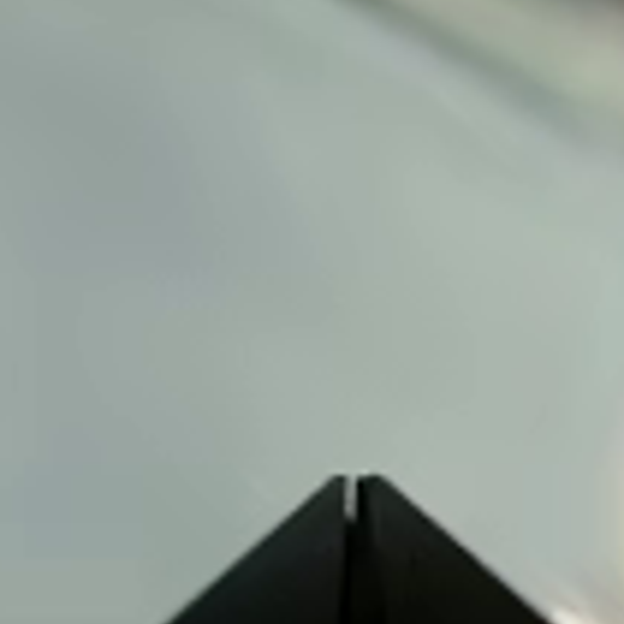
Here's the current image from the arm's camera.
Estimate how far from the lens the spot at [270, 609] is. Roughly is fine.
~15 cm

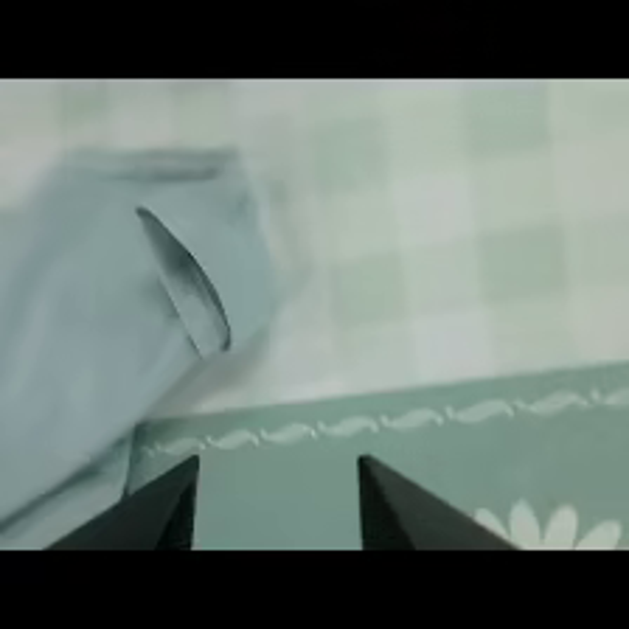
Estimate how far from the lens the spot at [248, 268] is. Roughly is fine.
~37 cm

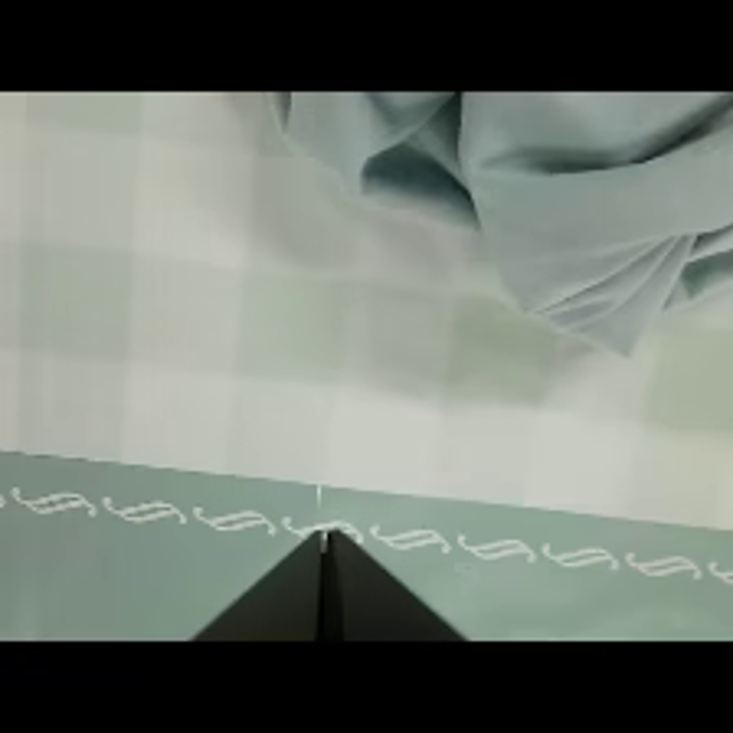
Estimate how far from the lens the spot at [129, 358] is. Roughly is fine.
~29 cm

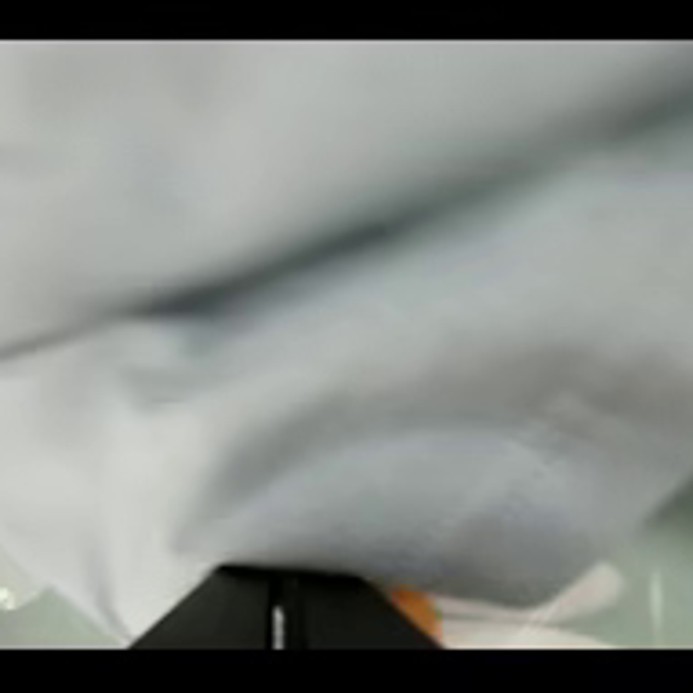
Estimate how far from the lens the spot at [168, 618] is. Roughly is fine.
~14 cm

